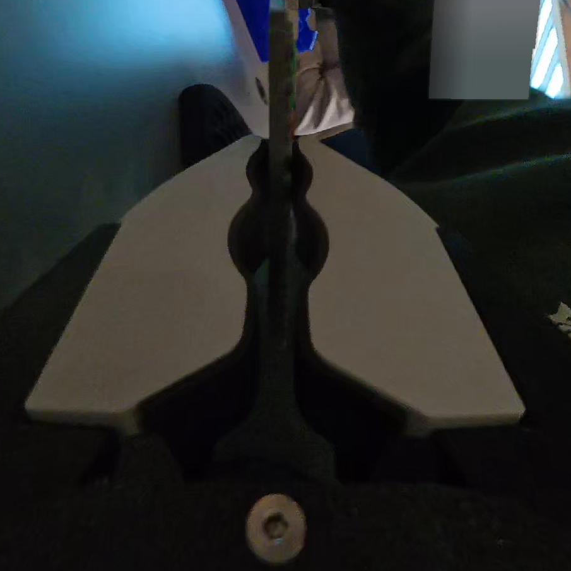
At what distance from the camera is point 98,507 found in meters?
0.056

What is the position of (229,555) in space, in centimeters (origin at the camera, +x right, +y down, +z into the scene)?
(-0.5, 2.4, 5.4)

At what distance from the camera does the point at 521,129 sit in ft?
1.035

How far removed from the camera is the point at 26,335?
76 millimetres

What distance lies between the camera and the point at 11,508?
0.060 m

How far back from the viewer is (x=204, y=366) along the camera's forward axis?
72 mm

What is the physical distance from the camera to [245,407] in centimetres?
8.2

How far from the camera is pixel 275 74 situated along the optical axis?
0.099 m

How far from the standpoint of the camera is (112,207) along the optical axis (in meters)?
0.214

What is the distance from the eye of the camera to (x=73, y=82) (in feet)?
0.667
